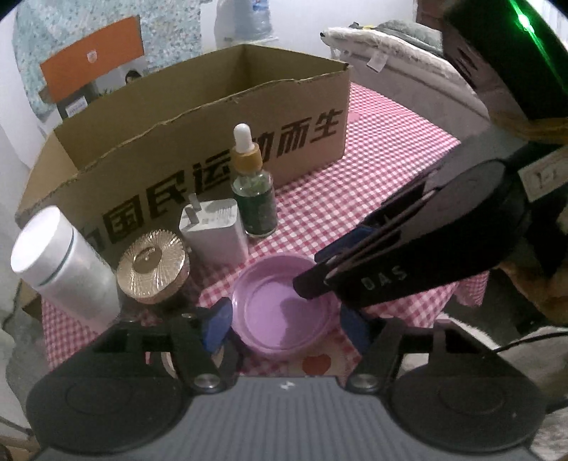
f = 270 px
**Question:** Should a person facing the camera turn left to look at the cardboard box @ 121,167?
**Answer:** no

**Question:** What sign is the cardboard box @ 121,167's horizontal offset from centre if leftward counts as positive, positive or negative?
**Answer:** positive

